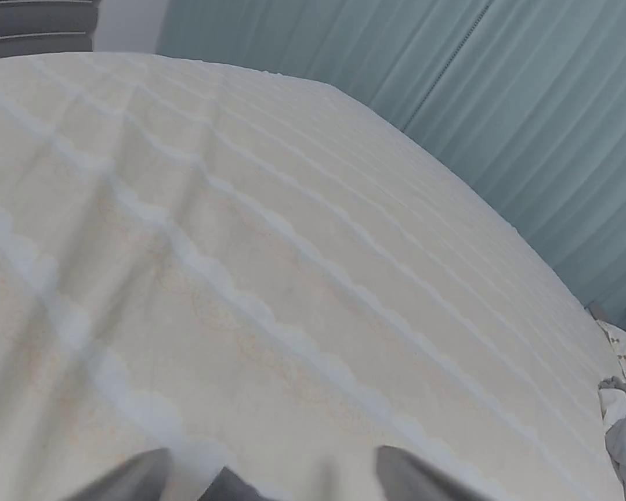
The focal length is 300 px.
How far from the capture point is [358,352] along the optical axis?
17.6 cm

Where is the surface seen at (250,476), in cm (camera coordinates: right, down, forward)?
(-2.2, 8.7, 9.4)

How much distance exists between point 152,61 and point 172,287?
48.1cm

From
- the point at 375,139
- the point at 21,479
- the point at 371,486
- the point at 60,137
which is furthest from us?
the point at 375,139

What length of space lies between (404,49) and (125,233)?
155.1cm

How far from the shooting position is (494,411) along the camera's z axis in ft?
0.680

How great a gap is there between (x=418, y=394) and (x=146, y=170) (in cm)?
24.2

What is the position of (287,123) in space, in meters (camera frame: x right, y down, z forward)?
(-0.035, -0.190, 0.443)

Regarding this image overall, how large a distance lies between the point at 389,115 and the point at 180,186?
1420 millimetres

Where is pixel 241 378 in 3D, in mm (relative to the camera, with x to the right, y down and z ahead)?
(-32, 58, 125)

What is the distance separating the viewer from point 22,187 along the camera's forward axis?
131 mm

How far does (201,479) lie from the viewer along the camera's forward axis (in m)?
0.085

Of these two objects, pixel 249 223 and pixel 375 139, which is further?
pixel 375 139

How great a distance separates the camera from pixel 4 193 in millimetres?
122

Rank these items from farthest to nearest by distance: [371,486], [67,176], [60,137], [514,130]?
1. [514,130]
2. [60,137]
3. [67,176]
4. [371,486]

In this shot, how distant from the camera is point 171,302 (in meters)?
0.135

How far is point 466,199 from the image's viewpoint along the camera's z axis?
788 mm

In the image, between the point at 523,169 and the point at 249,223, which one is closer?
the point at 249,223

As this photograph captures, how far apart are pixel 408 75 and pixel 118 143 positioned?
1.450 meters

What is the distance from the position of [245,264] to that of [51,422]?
0.131 metres

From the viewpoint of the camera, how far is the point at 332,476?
0.363 ft

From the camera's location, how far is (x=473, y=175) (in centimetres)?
134.8

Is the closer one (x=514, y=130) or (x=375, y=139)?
(x=375, y=139)
